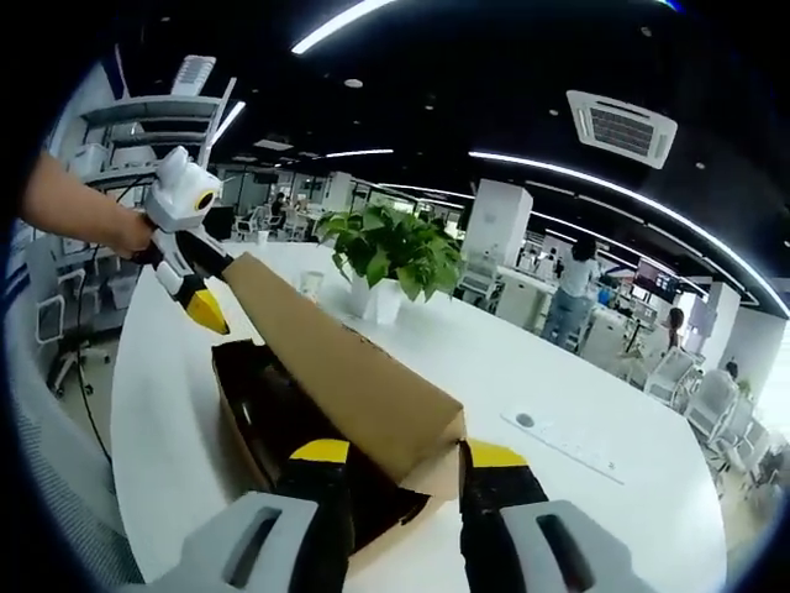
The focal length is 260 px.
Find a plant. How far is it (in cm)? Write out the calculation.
Location: (383, 241)
Opposite edges: (377, 283), (402, 213)
Size in pixels = √((402 − 377)² + (283 − 213)²) = 74 px
True size ≈ 15.8 cm
Distance = focal length × true size ÷ size in pixels = 260 × 15.8 ÷ 74 = 55.5 cm
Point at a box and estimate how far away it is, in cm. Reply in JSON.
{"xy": [319, 382], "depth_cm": 11.5}
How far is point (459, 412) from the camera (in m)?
0.10
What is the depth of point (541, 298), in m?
2.93
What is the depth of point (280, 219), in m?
5.18
